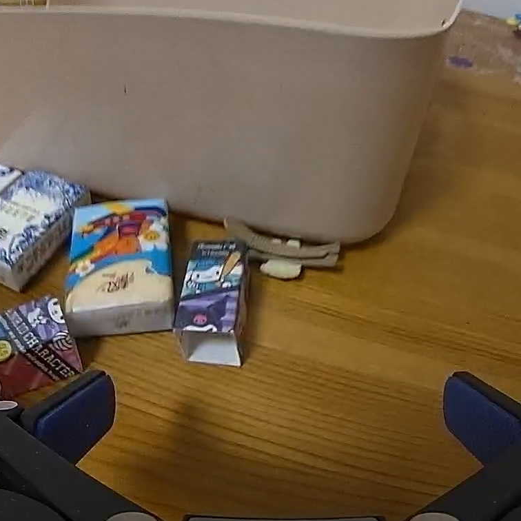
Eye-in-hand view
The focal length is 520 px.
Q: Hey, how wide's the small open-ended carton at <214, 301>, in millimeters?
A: Maybe 27 mm.
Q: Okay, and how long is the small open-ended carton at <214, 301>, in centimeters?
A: I'd say 5.3 cm.
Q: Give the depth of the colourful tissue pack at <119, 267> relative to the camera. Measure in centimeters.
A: 21.5 cm, roughly.
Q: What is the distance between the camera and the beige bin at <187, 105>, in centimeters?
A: It's roughly 20.1 cm from the lens.
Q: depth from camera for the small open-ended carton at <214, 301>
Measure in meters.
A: I'd estimate 0.204 m.
